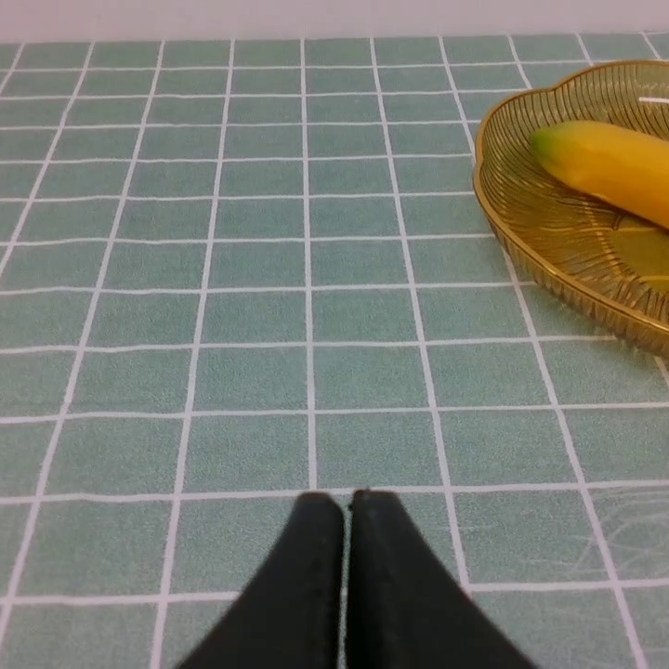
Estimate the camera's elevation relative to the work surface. 8.8 inches
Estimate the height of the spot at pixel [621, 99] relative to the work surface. 1.0 inches
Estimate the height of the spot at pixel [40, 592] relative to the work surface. 0.0 inches
